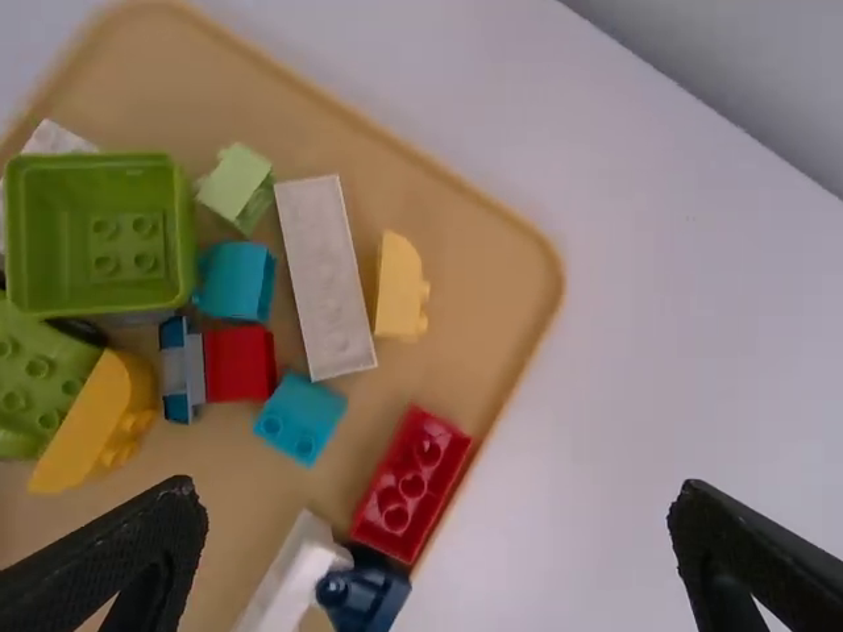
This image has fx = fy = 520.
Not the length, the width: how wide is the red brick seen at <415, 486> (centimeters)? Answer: 3.6cm
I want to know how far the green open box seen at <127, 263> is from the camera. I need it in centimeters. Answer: 22.6cm
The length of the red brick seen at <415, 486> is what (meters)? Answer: 0.066m
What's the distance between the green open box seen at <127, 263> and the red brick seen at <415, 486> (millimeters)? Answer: 164mm
